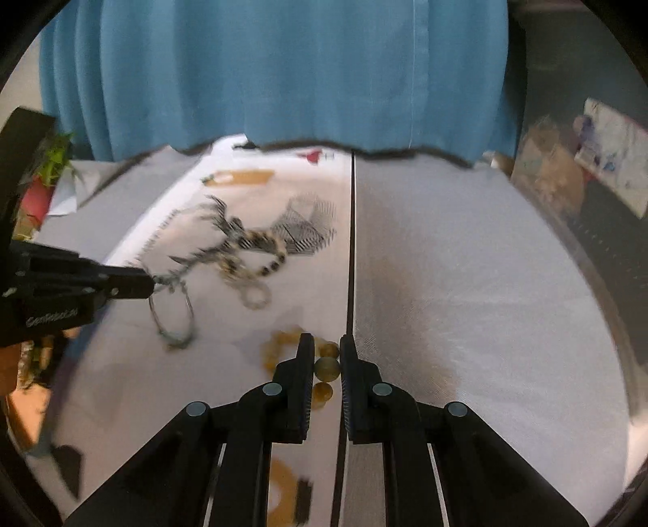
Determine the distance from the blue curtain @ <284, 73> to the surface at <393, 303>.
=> roughly 40 cm
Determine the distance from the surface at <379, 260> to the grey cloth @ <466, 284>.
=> roughly 9 cm
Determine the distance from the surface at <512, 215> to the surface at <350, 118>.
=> roughly 31 cm
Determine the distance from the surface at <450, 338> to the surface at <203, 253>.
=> roughly 25 cm
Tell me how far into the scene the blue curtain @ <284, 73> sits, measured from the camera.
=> roughly 32 cm
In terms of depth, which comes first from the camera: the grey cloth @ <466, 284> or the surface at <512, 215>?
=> the grey cloth @ <466, 284>
